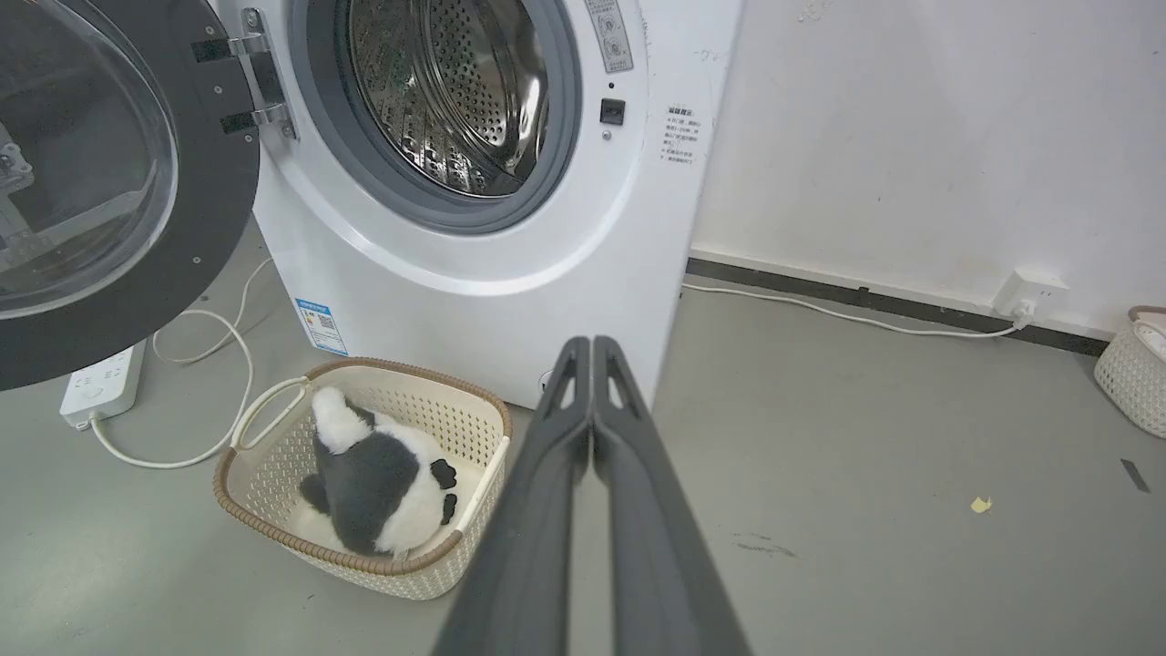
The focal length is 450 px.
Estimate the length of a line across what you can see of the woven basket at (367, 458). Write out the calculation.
Actual size ≈ 25.5 cm
Opposite edges: (319, 567), (409, 366)
Size in pixels = √((409 − 319)² + (567 − 366)²) = 220 px
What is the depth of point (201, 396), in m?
0.738
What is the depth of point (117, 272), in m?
0.389
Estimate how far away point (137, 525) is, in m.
0.566
